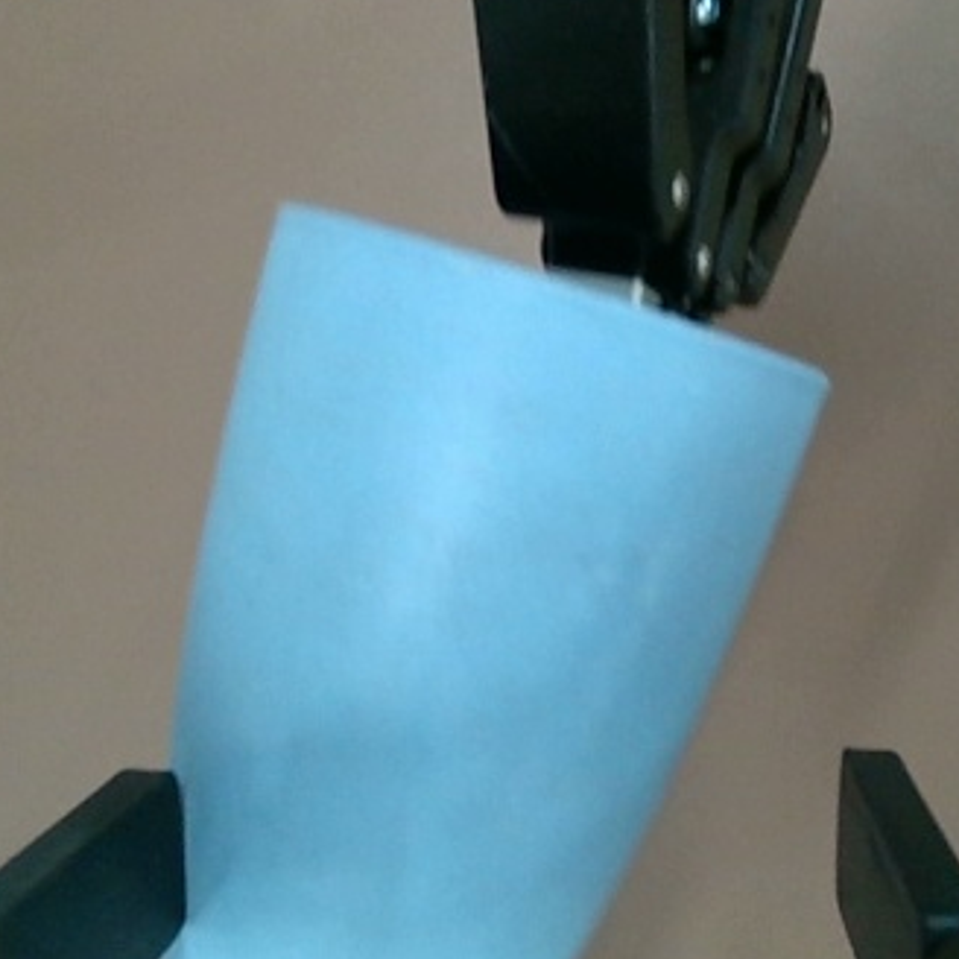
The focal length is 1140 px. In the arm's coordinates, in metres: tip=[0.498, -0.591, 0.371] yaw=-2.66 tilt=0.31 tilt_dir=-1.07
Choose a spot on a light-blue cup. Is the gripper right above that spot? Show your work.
Light-blue cup: at (501, 492)
Going straight down, the gripper lands at: (508, 818)
Gap right in the image ≈ 0.002 m
Gap up in the image ≈ 0.042 m
Image right, in the arm's axes = (cos(yaw), sin(yaw)) = (cos(-2.66), sin(-2.66)) = (-0.886, -0.463)
Image up, in the arm's axes = (-sin(yaw), cos(yaw)) = (0.463, -0.886)
Move = gap right × image right + gap up × image up = 0.002 × (-0.886, -0.463) + 0.042 × (0.463, -0.886) = (0.018, -0.038) m
Target = tip + move = (0.498, -0.591) + (0.018, -0.038) = (0.516, -0.629) m
Distance to move = √(0.018² + (-0.038)²) = 0.042 m
Lined up (within 0.02 m)? 0.042 ≥ 0.02, so no
